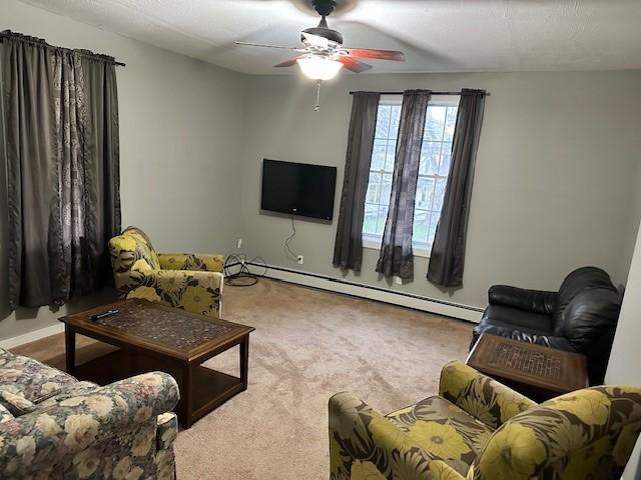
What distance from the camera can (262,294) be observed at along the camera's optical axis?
507 cm

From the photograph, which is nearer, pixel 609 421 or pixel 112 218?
pixel 609 421

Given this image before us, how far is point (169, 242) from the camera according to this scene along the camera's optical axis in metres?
4.82

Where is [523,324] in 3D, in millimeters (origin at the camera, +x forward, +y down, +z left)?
(3463, 651, -1560)

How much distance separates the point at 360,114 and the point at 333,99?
0.43 meters

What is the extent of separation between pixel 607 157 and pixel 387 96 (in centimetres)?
216

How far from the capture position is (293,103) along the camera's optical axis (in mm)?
5379

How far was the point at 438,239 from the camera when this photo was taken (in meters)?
4.68

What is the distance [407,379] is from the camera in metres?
3.34

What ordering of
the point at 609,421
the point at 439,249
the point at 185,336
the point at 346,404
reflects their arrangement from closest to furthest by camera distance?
the point at 609,421
the point at 346,404
the point at 185,336
the point at 439,249

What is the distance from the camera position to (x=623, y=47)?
126 inches

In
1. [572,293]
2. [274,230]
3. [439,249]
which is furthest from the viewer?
[274,230]

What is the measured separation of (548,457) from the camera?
1.12 meters

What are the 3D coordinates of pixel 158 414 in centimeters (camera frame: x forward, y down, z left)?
(170, 66, 61)

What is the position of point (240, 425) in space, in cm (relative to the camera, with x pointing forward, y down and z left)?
(262, 108, 46)

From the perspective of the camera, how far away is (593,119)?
13.2ft

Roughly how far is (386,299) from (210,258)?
2.05m

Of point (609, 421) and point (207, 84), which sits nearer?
point (609, 421)

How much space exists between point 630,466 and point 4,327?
394cm

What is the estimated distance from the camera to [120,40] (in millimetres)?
3898

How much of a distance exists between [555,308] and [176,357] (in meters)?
2.99

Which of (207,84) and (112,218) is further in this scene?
(207,84)

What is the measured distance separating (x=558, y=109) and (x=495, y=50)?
106 centimetres
